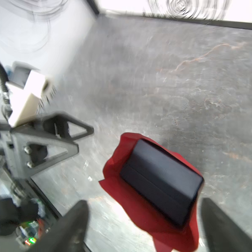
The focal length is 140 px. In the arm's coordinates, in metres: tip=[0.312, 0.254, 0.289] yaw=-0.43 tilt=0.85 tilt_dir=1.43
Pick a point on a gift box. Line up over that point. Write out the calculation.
Gift box: at (160, 183)
Where the gripper would land: (173, 190)
Gap right in the image ≈ -0.020 m
Gap up in the image ≈ 0.011 m
Image right, in the arm's axes = (cos(yaw), sin(yaw)) = (cos(-0.43), sin(-0.43)) = (0.909, -0.417)
Image up, in the arm's axes = (-sin(yaw), cos(yaw)) = (0.417, 0.909)
Move = gap right × image right + gap up × image up = -0.020 × (0.909, -0.417) + 0.011 × (0.417, 0.909) = (-0.014, 0.018) m
Goal = tip + move = (0.312, 0.254) + (-0.014, 0.018) = (0.298, 0.272) m
Distance to move = √((-0.014)² + 0.018²) = 0.023 m
Lined up already (within 0.02 m)? 0.023 ≥ 0.02, so no
